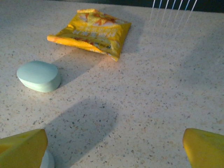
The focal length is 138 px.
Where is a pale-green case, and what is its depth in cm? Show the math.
Location: (38, 76)
Opposite edges: (17, 70), (61, 81)
Apparent size = sqrt((61 - 17)**2 + (81 - 70)**2) = 45 px
True size ~ 6.2 cm
Depth = focal length * true size / apparent size = 138 * 6.2 / 45 = 19.0 cm
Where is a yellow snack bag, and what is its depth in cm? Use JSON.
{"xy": [92, 31], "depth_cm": 27.7}
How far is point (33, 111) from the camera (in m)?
0.178
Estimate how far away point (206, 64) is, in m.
0.243
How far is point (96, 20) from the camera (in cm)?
29.1
